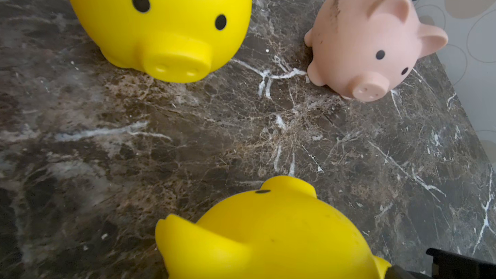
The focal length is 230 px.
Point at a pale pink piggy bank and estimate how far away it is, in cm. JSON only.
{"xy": [368, 38], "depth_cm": 19.9}
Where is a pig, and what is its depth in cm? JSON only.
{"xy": [162, 1], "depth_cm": 10.3}
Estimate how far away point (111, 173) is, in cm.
13.8
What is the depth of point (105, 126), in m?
0.14
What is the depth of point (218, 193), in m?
0.17
